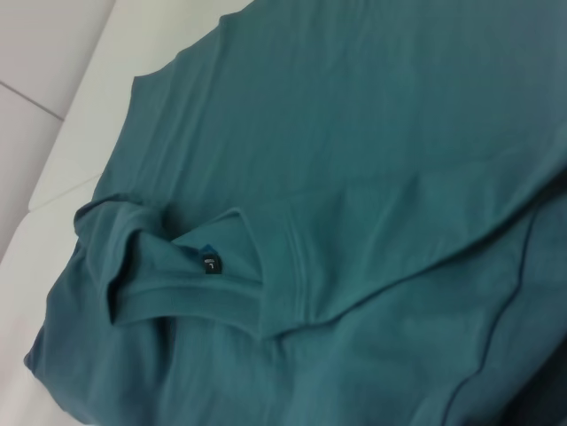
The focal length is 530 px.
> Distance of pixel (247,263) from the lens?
about 0.364 metres
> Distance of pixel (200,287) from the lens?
about 0.389 metres
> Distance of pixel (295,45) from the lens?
about 0.456 metres
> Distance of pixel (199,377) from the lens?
about 0.347 metres
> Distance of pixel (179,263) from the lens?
about 0.424 metres
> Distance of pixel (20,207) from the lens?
about 0.858 metres
